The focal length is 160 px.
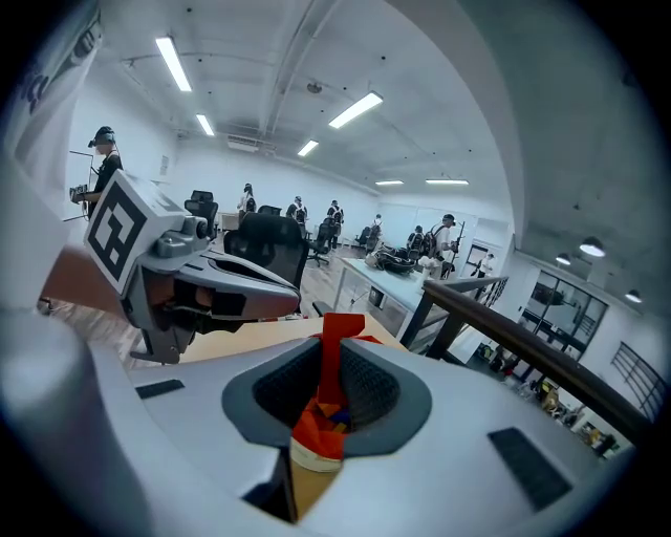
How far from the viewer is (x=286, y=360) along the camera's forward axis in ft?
0.237

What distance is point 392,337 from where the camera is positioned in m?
0.616

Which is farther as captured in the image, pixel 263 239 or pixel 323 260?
pixel 323 260

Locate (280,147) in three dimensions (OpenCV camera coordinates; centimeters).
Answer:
(-161.1, -362.3, 417.5)

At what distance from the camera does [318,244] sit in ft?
11.449

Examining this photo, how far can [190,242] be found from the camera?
0.113m

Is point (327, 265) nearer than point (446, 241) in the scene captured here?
No

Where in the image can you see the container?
(312,431)

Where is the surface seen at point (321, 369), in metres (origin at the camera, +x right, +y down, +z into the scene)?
(-0.008, 0.076, 0.099)

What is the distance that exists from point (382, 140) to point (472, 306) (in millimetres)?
4750

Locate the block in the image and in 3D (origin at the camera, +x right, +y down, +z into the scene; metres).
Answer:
(331, 349), at (0.000, 0.061, 0.103)

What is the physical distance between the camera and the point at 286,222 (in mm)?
898

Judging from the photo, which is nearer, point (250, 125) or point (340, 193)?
point (250, 125)

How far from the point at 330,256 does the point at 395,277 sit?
124.84 inches

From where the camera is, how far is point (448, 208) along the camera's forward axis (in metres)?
4.105

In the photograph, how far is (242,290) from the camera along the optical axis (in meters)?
0.112

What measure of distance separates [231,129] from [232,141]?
1.086 feet

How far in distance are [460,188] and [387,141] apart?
8.545ft

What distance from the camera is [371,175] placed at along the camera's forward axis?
5.763 m
